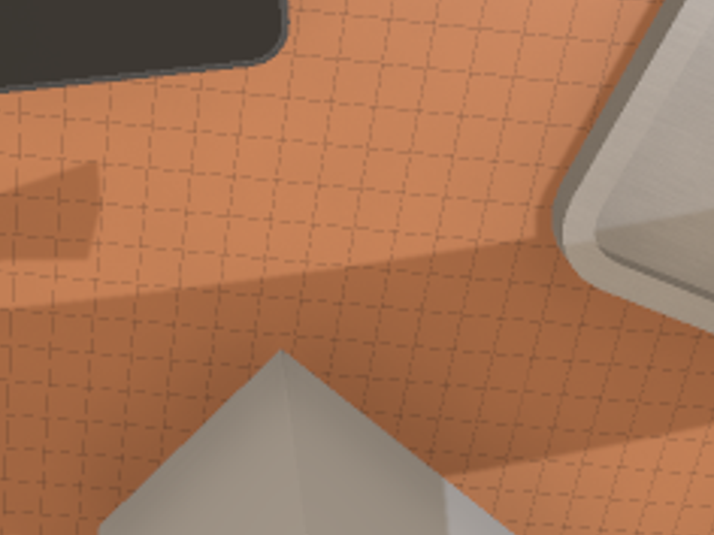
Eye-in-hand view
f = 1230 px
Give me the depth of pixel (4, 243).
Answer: It's roughly 0.310 metres from the lens.
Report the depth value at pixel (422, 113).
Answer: It's 0.310 metres away.
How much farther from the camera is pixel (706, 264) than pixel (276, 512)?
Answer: Roughly 0.061 metres farther from the camera.
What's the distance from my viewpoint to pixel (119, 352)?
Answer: Its depth is about 0.327 metres.
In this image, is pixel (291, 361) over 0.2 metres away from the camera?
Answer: yes
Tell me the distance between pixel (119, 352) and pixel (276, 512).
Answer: 0.078 metres or so.
